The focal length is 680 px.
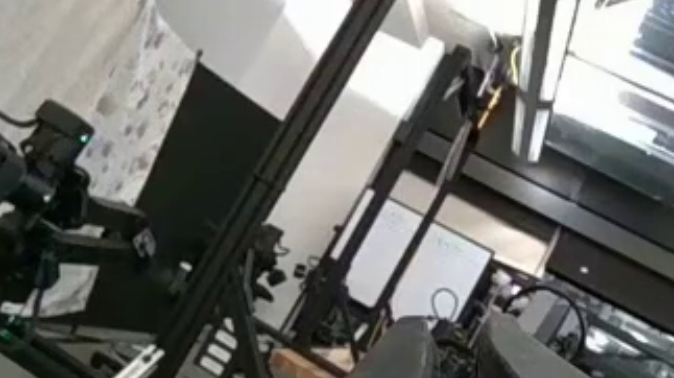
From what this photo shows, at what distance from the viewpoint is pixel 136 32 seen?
3532 mm

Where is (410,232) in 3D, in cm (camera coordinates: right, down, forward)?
(34.4, 20.5, 314.2)

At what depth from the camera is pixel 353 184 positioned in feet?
12.52

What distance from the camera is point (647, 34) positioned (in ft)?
10.53

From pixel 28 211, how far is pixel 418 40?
3.35m

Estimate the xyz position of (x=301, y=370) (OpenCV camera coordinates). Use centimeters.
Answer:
(-9.8, 51.9, 193.0)

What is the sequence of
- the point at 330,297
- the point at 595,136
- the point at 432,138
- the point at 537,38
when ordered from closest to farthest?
the point at 330,297 → the point at 537,38 → the point at 432,138 → the point at 595,136

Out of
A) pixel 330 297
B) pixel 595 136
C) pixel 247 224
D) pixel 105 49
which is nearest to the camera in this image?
pixel 247 224

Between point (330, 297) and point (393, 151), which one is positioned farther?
point (393, 151)

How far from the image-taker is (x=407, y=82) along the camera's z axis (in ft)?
12.91

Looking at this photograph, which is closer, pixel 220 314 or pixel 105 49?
pixel 220 314

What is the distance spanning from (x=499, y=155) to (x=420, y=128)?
49.21 inches

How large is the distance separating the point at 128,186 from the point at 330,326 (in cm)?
186.8

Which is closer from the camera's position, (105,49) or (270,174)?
(270,174)

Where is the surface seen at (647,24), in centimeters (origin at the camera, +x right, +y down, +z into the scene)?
(146.8, -77.9, 313.1)

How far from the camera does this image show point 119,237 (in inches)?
42.37

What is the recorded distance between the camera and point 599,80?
146.12 inches

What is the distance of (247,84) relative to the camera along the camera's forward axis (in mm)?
3955

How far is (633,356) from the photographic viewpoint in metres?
4.13

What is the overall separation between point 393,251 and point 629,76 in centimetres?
162.7

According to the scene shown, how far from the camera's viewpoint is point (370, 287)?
3128mm

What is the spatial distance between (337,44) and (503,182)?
3932 millimetres

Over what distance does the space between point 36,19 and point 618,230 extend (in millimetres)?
3526
